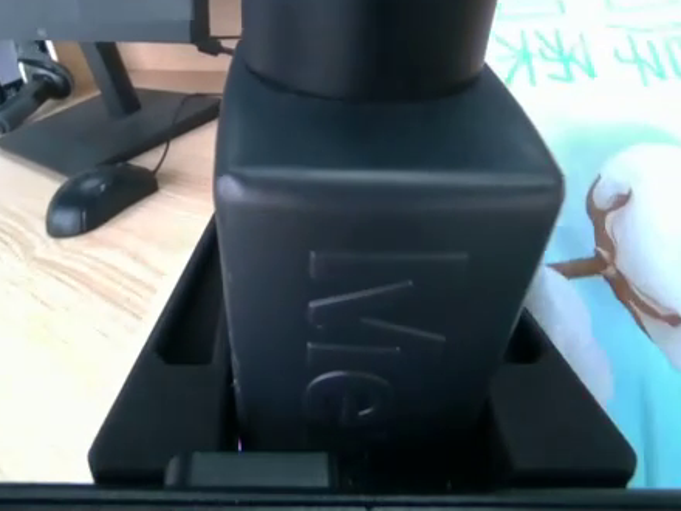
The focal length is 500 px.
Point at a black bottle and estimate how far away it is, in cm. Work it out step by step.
Pixel: (387, 177)
Edges: (217, 204), (559, 204)
Apparent size = 559 - 217 = 342 px
True size ≈ 3.6 cm
Distance = focal length × true size / apparent size = 500 × 3.6 / 342 = 5.3 cm
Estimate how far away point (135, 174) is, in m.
0.408
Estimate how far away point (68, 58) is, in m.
0.757
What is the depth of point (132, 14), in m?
0.389
